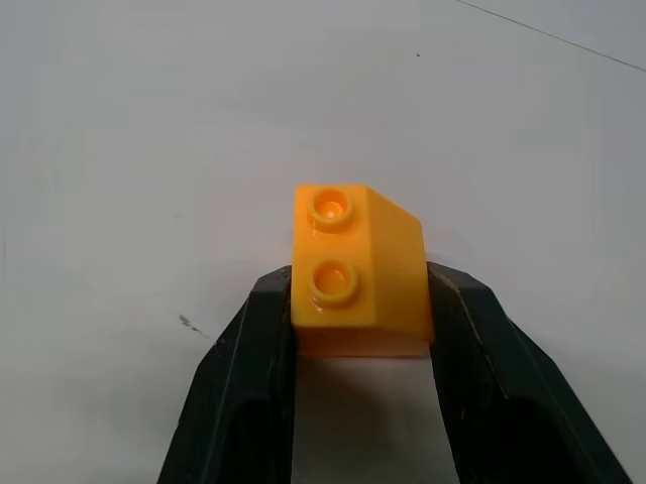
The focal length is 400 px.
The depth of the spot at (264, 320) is 2.7 inches.
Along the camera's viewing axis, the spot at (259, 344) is 2.6 inches out.
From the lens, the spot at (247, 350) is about 2.5 inches away.
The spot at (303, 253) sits 3.1 inches from the camera.
